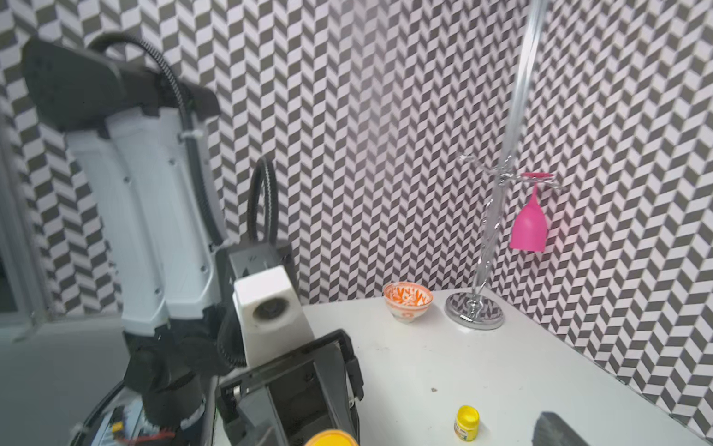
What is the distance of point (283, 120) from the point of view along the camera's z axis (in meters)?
0.667

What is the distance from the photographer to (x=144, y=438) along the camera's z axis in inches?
14.79

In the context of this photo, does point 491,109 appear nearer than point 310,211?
No

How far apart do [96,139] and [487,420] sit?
56.9cm

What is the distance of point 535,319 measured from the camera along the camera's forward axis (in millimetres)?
737

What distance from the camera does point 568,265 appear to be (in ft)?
2.137

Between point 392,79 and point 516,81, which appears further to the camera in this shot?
point 516,81

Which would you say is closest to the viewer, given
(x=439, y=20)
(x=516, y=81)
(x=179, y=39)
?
(x=179, y=39)

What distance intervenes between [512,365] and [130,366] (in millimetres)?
619

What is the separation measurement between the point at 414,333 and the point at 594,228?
0.428 m

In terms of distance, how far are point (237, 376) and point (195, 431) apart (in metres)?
0.241

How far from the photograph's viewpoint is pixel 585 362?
603 millimetres

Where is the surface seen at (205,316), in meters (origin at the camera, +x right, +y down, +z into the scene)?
(-0.149, 0.090, 0.320)

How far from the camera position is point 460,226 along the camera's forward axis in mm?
881

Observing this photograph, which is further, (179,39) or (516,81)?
(516,81)

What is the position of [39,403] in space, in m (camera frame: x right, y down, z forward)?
(-0.416, 0.224, 0.434)

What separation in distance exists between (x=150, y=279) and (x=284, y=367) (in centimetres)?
18.9

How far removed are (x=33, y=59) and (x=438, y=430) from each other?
0.553 m

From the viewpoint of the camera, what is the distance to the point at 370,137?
733 millimetres

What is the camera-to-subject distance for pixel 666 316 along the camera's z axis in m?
0.470

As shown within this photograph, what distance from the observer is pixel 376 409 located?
0.447m

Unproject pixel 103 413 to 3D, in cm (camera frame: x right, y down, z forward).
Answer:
(-32.7, 23.3, 41.6)

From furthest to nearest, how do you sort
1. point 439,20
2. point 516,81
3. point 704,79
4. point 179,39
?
point 516,81
point 439,20
point 179,39
point 704,79
